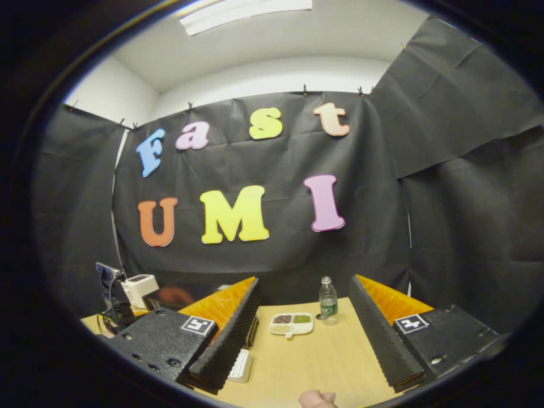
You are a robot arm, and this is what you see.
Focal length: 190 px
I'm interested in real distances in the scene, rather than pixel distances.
* **range the spot at pixel column 345, row 306 to the spot at pixel column 313, row 272:** 25.4 centimetres.
* **the spot at pixel column 442, row 126 ↔ the spot at pixel column 331, row 89 distance:** 89.4 centimetres.
* **range to the spot at pixel column 251, row 260:** 86.1 centimetres.
* **Distance (the spot at pixel column 235, row 188, the spot at pixel column 251, row 260):** 42.0 centimetres.
* **the spot at pixel column 235, row 188 vs the spot at pixel column 313, row 272 nearer:** The spot at pixel column 313, row 272.
* **the spot at pixel column 418, row 203 depth (from camera):** 63.6 centimetres.
* **sensor-to-spot at pixel column 331, row 89 distance:** 100.3 centimetres.
